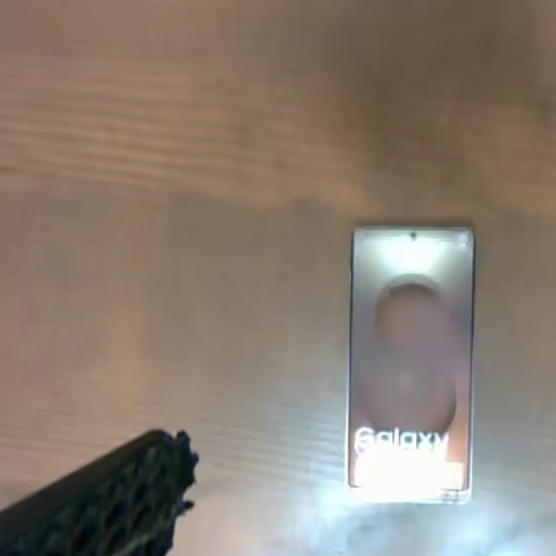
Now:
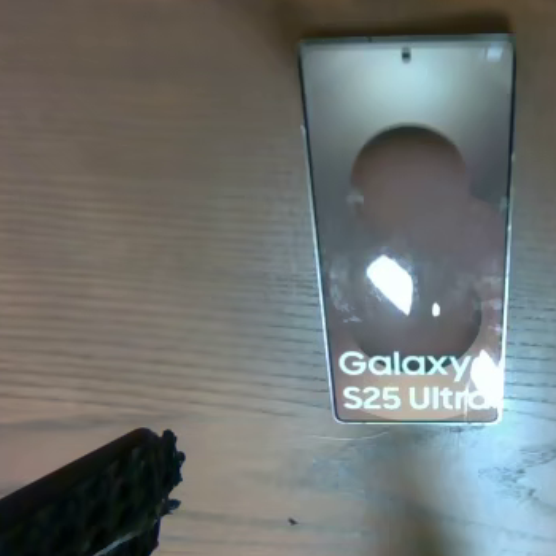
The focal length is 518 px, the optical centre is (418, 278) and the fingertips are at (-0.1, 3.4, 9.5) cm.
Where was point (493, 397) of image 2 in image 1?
[464, 469]
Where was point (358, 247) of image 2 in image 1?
[375, 354]
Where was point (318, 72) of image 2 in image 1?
[362, 245]
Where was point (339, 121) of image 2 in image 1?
[371, 275]
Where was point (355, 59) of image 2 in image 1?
[383, 238]
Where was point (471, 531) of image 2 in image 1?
out of view
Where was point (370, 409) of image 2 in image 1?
[375, 476]
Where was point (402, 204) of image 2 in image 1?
[406, 329]
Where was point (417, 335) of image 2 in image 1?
[411, 417]
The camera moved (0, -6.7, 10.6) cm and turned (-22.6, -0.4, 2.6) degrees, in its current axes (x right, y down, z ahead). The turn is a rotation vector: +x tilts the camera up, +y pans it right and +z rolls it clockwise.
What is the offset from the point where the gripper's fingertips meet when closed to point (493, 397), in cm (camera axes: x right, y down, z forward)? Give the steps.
Same point in image 1: (464, 469)
Lens distortion: small
Corrected for the turn = (464, 469) rotated by (22.6, 0.4, -2.6) degrees = (468, 255)
Shift in y = 255 − 397 = -142 px
Pixels from centre = 255 − 278 = -23 px
Depth = (focal length × move down − pixels from centre × move ahead) ÷ shift = (518 × (-6.7) − (-23) × 10.6) ÷ (-142) = (-3470.6 − (-243.8)) ÷ (-142) = -3226.8 ÷ (-142) = 22.7 cm
Right of the camera = (x − centre x) × depth ÷ focal length = (493 − 418) × 22.7 ÷ 518 = 3.3 cm
Down from the camera = (y − centre y) × depth ÷ focal length = (397 − 278) × 22.7 ÷ 518 = 5.2 cm
From the fingertips = (right, down, depth) − fingertips = (3.3, 5.2, 22.7) − (-0.1, 3.4, 9.5) = (3.4, 1.8, 13.2) cm
Between the fingers? no
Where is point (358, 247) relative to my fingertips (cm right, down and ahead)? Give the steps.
Same point in image 1: (375, 354)
Lens distortion: small
Corrected for the turn = (375, 354) rotated by (22.6, 0.4, -2.6) degrees = (377, 148)
Shift in y = 148 − 247 = -99 px
Pixels from centre = 148 − 278 = -130 px
Depth = (focal length × move down − pixels from centre × move ahead) ÷ shift = (518 × (-6.7) − (-130) × 10.6) ÷ (-99) = (-3470.6 − (-1378)) ÷ (-99) = -2092.6 ÷ (-99) = 21.1 cm
Right of the camera = (x − centre x) × depth ÷ focal length = (358 − 418) × 21.1 ÷ 518 = -2.4 cm
Down from the camera = (y − centre y) × depth ÷ focal length = (247 − 278) × 21.1 ÷ 518 = -1.3 cm
From the fingertips = (right, down, depth) − fingertips = (-2.4, -1.3, 21.1) − (-0.1, 3.4, 9.5) = (-2.3, -4.7, 11.6) cm
Between the fingers? no
